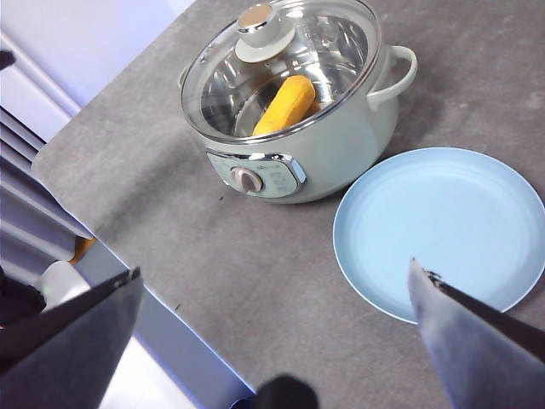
What depth does the camera see the plate seen at 444,227 at? Answer in millimeters.
Answer: 402
Please compute the straight-line distance between the plate seen at 444,227 and the surface at 329,332. Answer in millimeters.
Answer: 162
Which has the lower depth value, the surface at 110,324 or the surface at 329,332?
Answer: surface at 110,324
Which sits closer to the camera, the surface at 17,167 or the surface at 395,116, in this frame?
Answer: surface at 395,116
The surface at 461,30 — depth? Answer in millimeters.
Answer: 551
Tell me the distance from the camera to the surface at 479,93. Answer in millimeters.
Answer: 482
